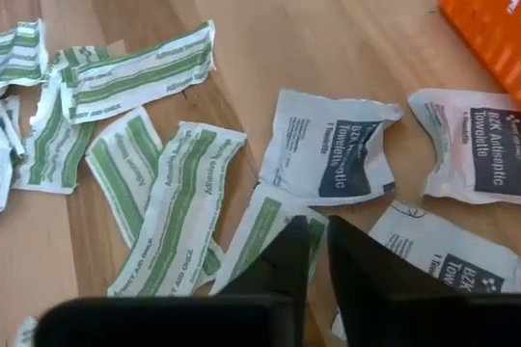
1. Would panning the wrist camera slightly left bring the pale green-striped sachet at pixel column 110, row 86 nearer the image centre?
A. no
B. yes
B. yes
2. Is the pale green-striped sachet at pixel column 110, row 86 most distant from the left or right edge of the photo?
A. left
B. right
B. right
